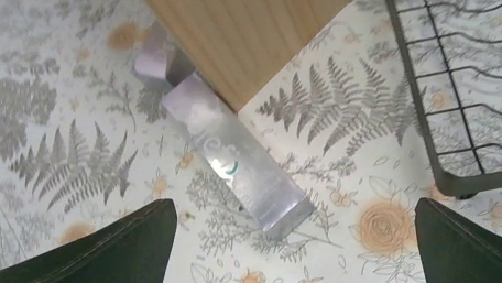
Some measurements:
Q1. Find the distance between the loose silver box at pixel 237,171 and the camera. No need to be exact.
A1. 36 centimeters or so.

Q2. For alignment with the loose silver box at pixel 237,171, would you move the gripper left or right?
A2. Left, as far as I can tell.

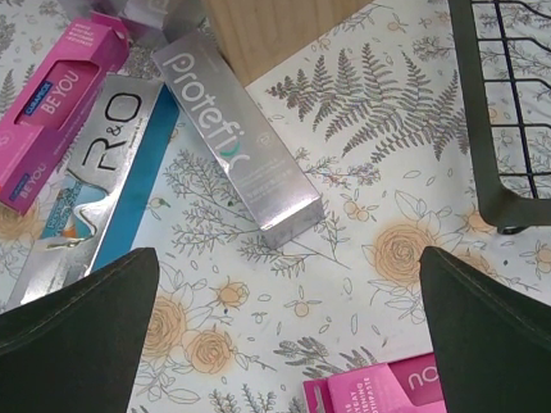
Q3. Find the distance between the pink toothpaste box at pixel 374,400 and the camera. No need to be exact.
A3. 27 centimeters or so.

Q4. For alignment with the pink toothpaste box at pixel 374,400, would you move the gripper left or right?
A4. Right, as far as I can tell.

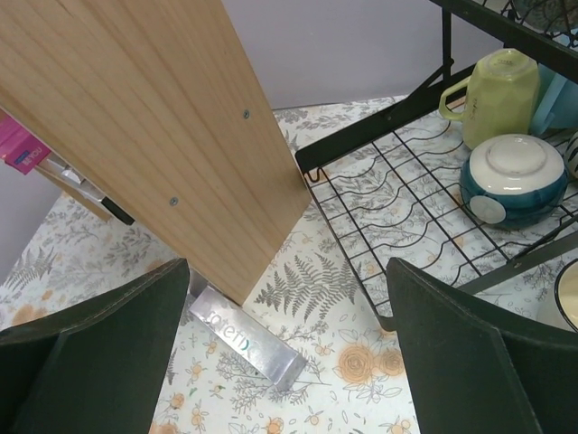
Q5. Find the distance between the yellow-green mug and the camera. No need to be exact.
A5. 41 centimeters or so.

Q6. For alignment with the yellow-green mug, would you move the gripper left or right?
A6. Right, as far as I can tell.

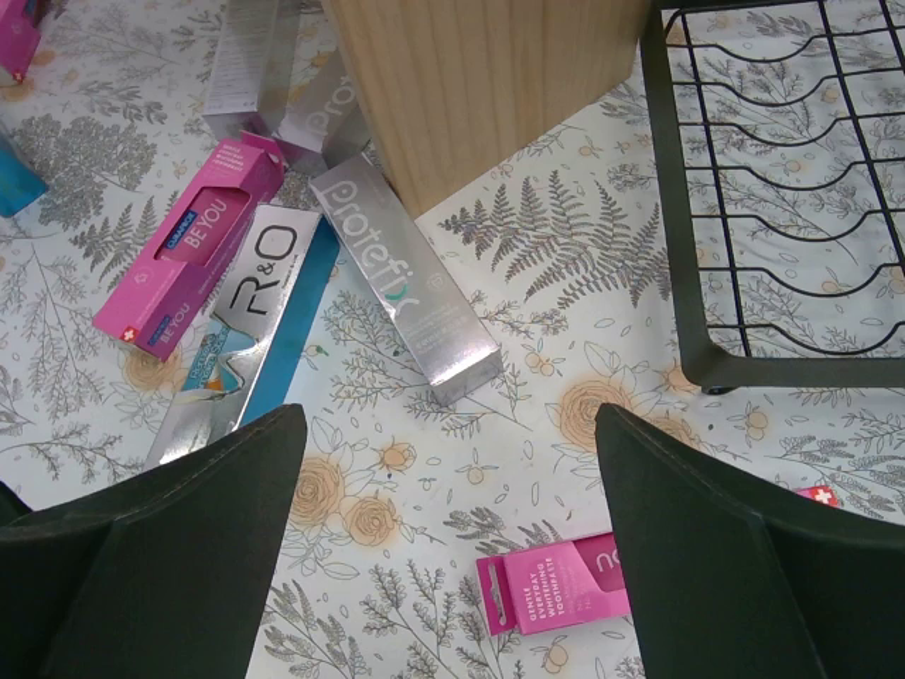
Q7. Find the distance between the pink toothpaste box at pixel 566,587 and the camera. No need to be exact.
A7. 26 centimeters or so.

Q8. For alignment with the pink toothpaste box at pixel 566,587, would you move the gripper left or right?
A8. Right, as far as I can tell.

